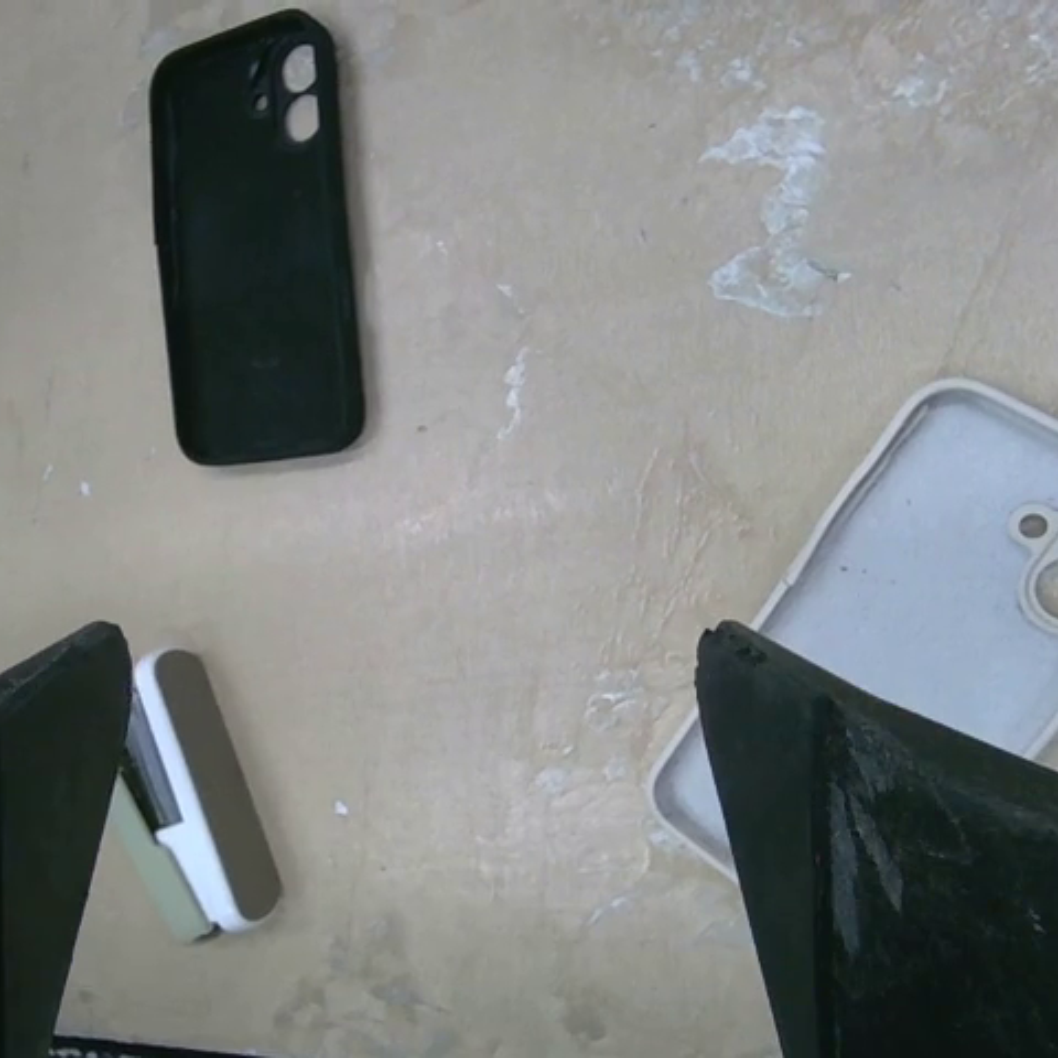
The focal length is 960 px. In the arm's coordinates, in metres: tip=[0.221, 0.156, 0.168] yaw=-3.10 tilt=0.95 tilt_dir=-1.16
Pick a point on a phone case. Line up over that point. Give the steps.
Phone case: pixel (922, 600)
Where the gripper would land: (657, 578)
Gap right in the picture: about 0.072 m
Gap up in the picture: about -0.004 m
Picture right, in the arm's axes = (cos(yaw), sin(yaw)) = (cos(-3.10), sin(-3.10)) = (-0.999, -0.042)
Picture up, in the arm's axes = (-sin(yaw), cos(yaw)) = (0.042, -0.999)
Move = gap right * picture right + gap up * picture up = 0.072 * (-0.999, -0.042) + (-0.004) * (0.042, -0.999) = (-0.072, 0.001) m
Goal = tip + move = (0.221, 0.156) + (-0.072, 0.001) = (0.149, 0.157) m
Distance to move = sqrt((-0.072)^2 + 0.001^2) = 0.072 m
Lined up before the move (within 0.02 m)? 0.072 >= 0.02, so no
